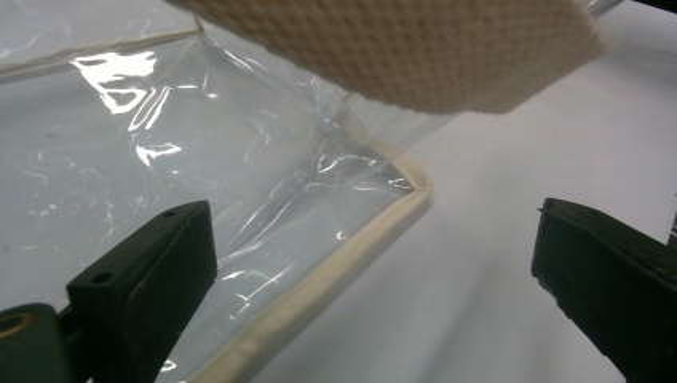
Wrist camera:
**Question:** dist the spot at (393,275) to the spot at (628,294)?
A. 14.3 cm
B. 9.2 cm
C. 3.8 cm
D. 6.0 cm
**Answer:** B

**Question:** For this image, determine the depth of the spot at (40,72).
A. 22.7 cm
B. 16.1 cm
**Answer:** A

**Question:** The spot at (585,166) vs the spot at (596,259), which is nearer the lens?
A. the spot at (585,166)
B. the spot at (596,259)
**Answer:** B

**Question:** Compute the depth of the spot at (593,232) in camera coordinates.
A. 11.2 cm
B. 7.2 cm
C. 4.7 cm
D. 3.0 cm
**Answer:** B

